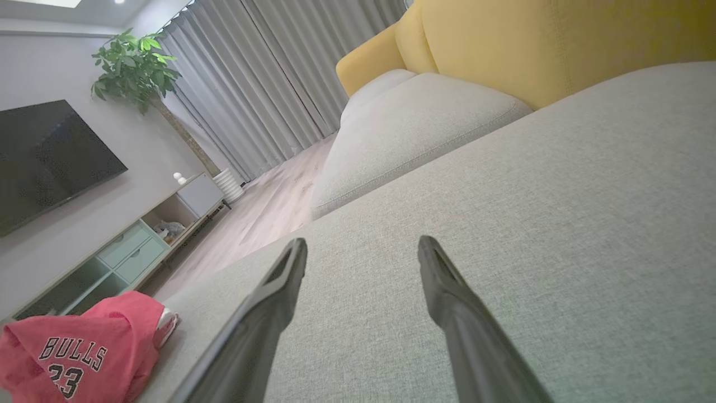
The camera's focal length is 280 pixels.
Input: Of the two, the jersey located at 78,349 and the point at 89,157, which is closest to the camera?
Output: The nearer one is the jersey located at 78,349.
Input: Of the two, the point at 180,47 and the point at 644,43, which is closest to the camera?
Output: The nearer one is the point at 644,43.
Input: Of the two, the point at 187,125 and the point at 381,216, which is closest to the camera?
Output: The nearer one is the point at 381,216.
Input: Tell me the distance between the camera and the point at 509,300. No need to be exact.
Output: The point at 509,300 sits about 7 in away.
Input: What's the camera's distance to the point at 600,198? No need to be exact.
Output: 8 in, roughly.
Input: Length of the straight line joining the jersey located at 78,349 and the point at 180,47? No need to be exact.
Output: My estimate is 161 in.
